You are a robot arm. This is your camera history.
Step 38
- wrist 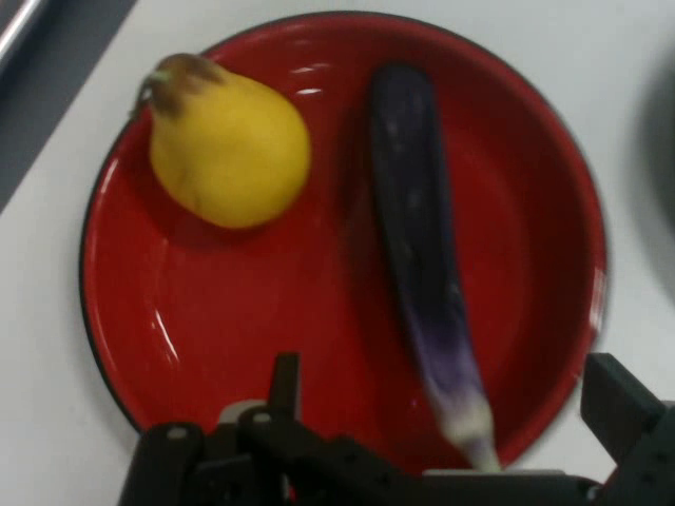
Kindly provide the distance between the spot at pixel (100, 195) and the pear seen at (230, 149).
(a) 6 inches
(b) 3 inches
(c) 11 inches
(b) 3 inches
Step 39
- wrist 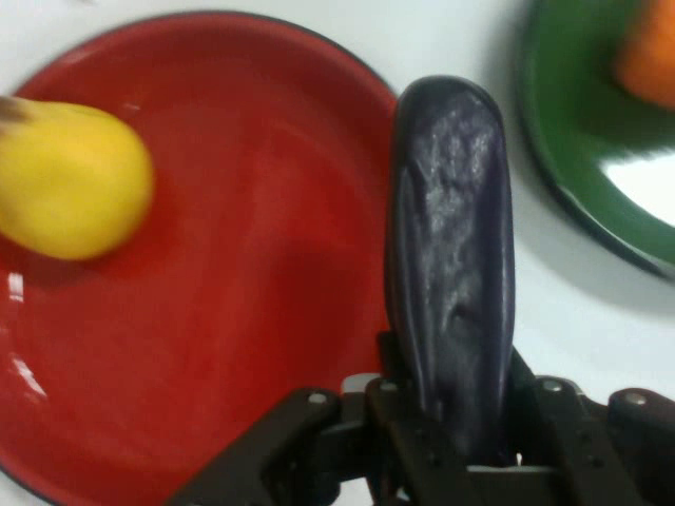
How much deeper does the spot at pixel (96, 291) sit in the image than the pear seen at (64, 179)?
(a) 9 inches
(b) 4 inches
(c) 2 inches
(c) 2 inches
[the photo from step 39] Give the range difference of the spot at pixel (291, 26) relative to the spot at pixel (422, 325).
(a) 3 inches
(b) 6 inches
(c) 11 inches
(b) 6 inches
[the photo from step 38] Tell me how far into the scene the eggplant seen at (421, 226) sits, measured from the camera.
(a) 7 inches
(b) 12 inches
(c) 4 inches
(b) 12 inches
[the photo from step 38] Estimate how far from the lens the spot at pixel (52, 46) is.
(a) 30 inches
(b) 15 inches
(b) 15 inches
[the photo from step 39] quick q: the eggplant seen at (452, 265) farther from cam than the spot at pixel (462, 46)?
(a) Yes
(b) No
(b) No
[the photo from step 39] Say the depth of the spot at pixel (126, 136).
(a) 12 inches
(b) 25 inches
(a) 12 inches
